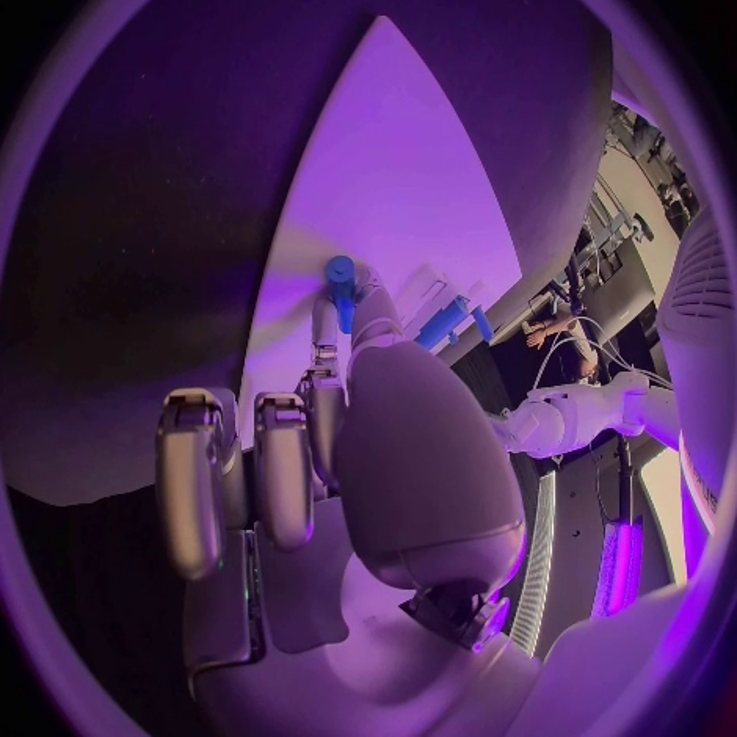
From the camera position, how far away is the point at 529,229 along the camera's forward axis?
0.176 meters

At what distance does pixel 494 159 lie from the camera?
8.7cm

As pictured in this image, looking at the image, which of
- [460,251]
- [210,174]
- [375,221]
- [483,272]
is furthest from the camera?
[483,272]

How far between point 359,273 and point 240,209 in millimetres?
71

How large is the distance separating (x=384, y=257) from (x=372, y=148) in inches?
2.24

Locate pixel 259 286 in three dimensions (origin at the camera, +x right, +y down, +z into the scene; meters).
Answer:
(-0.053, -0.033, 0.093)

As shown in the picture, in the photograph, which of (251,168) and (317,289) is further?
(317,289)

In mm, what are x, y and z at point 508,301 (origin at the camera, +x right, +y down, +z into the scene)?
(317, -121, 409)

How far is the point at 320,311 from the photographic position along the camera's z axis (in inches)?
4.48

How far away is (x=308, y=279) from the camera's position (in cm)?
10.3

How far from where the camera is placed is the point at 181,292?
68mm

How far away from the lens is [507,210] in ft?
0.432

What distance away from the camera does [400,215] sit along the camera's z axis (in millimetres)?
97

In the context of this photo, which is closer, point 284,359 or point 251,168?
point 251,168

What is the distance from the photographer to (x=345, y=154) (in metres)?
0.061

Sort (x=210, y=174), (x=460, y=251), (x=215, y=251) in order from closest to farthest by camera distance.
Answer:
(x=210, y=174)
(x=215, y=251)
(x=460, y=251)

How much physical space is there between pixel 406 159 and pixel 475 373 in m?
2.210

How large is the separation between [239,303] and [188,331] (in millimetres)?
31

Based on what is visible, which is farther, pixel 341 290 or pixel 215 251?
pixel 341 290

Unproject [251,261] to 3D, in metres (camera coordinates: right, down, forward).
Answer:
(-0.051, -0.038, 0.080)

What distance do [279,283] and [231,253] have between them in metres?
0.027

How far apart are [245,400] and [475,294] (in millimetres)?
258

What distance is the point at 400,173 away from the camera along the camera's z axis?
77 millimetres
